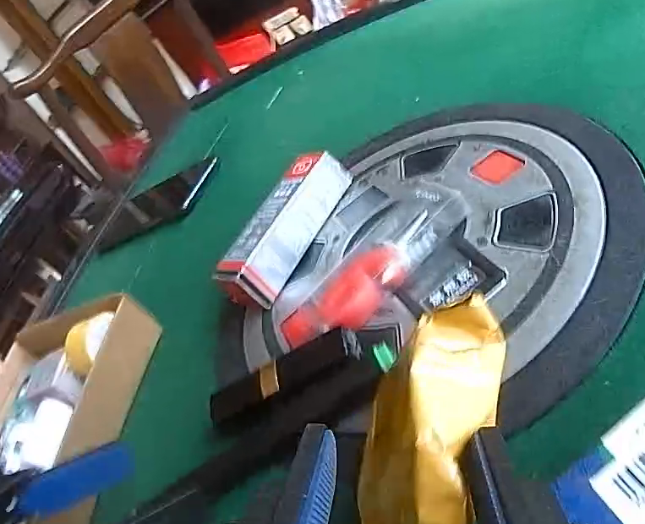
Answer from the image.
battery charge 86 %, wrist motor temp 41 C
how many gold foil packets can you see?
There is one gold foil packet.
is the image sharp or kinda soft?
a bit soft and blurry
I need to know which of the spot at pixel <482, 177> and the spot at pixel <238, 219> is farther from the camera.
The spot at pixel <238, 219>.
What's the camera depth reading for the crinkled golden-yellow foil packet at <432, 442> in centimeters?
Around 11.1 cm.
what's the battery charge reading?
86 %
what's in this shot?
A tilted view of a green tabletop with a round grey and black mat, a gold foil packet by the gripper, a red and white box, a clear pack with something red in it, a phone-like black slab and an open cardboard box of items.
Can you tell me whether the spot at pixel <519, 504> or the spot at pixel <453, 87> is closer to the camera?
The spot at pixel <519, 504>.
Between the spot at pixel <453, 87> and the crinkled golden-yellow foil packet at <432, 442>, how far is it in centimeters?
Around 28.3 cm.
